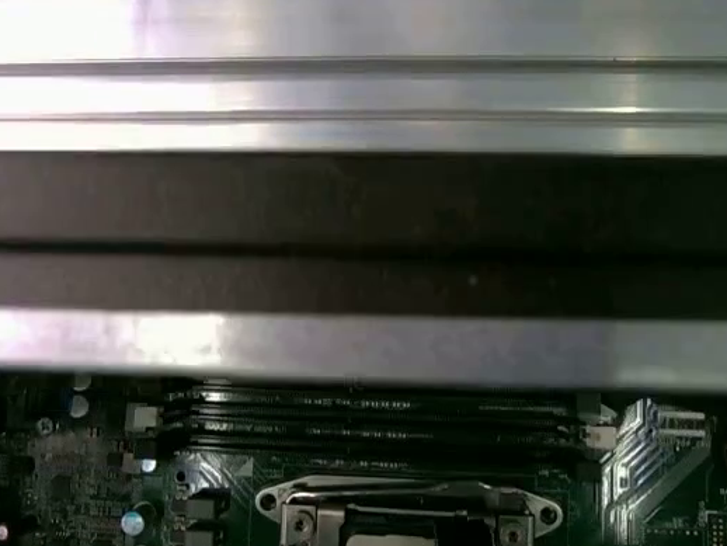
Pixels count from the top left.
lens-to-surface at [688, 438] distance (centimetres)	17.8
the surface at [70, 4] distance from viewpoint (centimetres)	24.2
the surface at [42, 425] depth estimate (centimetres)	19.4
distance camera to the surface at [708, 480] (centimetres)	17.7
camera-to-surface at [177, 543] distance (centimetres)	18.8
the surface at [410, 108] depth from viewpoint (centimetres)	22.7
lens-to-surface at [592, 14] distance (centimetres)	21.9
